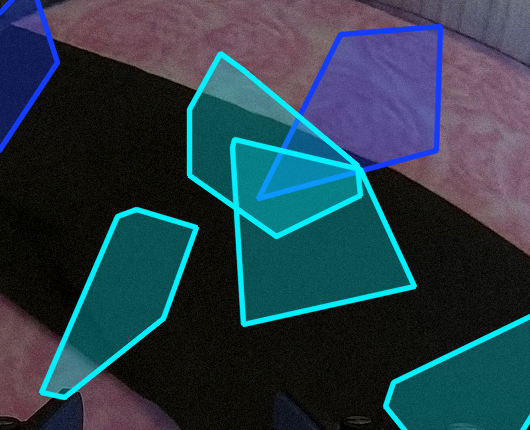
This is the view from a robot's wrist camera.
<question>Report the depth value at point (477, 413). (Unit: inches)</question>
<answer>Around 7.8 inches</answer>
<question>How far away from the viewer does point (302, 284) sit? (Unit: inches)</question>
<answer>Around 10.0 inches</answer>
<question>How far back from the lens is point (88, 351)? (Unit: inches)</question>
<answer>Around 8.5 inches</answer>
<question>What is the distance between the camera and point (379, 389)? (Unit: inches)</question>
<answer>Around 8.0 inches</answer>
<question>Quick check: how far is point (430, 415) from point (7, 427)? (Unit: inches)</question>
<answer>Around 7.0 inches</answer>
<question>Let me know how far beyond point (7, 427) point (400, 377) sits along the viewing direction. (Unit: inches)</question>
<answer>Around 5.1 inches</answer>
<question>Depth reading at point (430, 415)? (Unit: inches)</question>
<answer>Around 7.7 inches</answer>
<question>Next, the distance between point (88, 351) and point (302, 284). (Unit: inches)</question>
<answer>Around 4.6 inches</answer>
